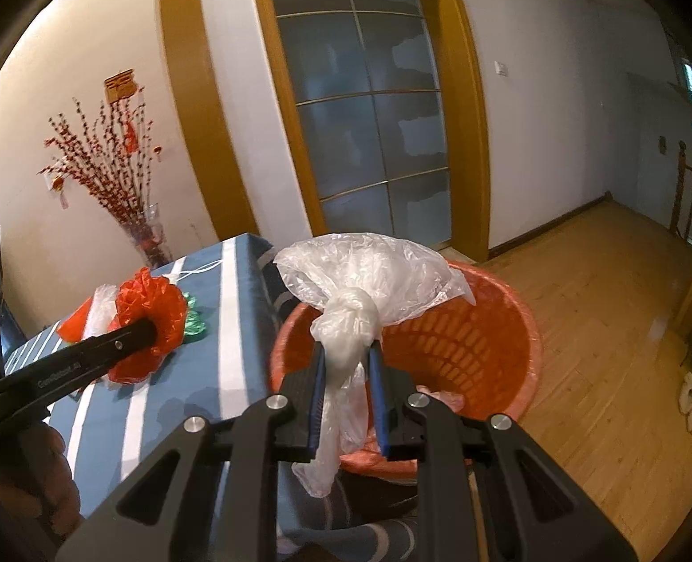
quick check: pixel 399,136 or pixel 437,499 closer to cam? Pixel 437,499
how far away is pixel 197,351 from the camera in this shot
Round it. ~11 inches
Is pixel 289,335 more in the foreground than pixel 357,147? Yes
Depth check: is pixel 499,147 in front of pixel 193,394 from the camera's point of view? No
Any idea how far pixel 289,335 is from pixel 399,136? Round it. ~54 inches
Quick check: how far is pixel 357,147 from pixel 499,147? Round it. ~32 inches
